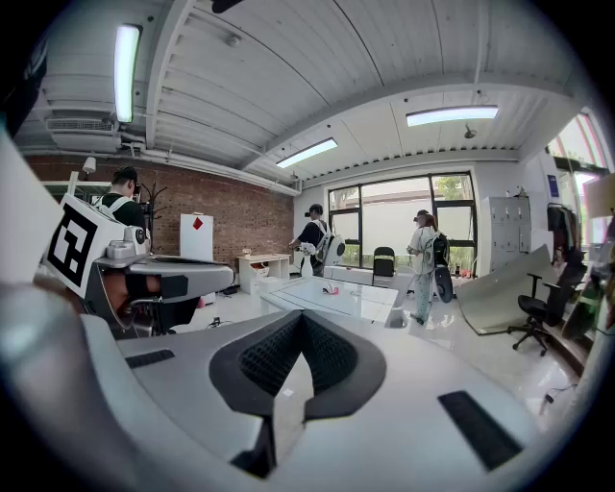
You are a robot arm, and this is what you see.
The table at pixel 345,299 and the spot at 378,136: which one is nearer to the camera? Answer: the table at pixel 345,299
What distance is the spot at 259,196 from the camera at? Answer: 358 centimetres
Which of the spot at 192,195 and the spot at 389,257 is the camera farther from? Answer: the spot at 389,257
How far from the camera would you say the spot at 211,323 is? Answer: 159 centimetres
